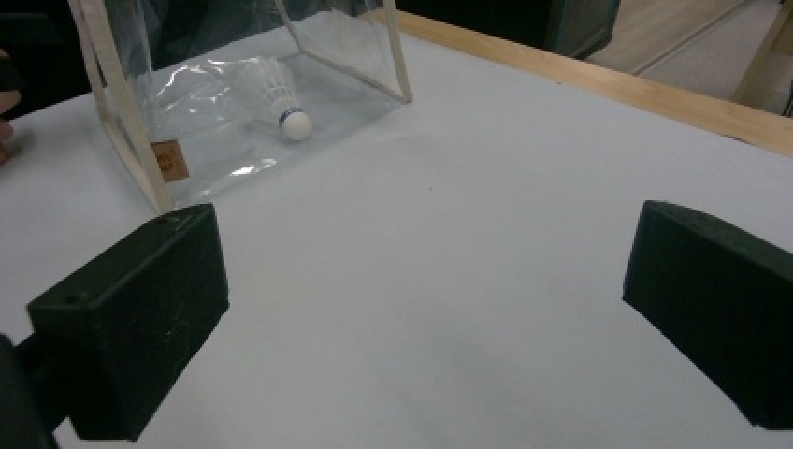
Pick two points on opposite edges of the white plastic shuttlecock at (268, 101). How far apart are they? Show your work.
Real size ≈ 4.9 cm
Edge pixels: (254, 116), (291, 79)
Size in the image = √((291 - 254)² + (116 - 79)²) = 52 px
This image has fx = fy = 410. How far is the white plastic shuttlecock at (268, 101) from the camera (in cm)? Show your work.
Depth = focal length · real size / size in the image = 410 · 4.9 / 52 = 38.6 cm
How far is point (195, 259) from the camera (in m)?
0.076
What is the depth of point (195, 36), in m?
0.462
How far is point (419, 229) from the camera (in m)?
0.282
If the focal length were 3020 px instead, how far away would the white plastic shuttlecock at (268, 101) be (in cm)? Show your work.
Depth = focal length · real size / size in the image = 3020 · 4.9 / 52 = 284.6 cm
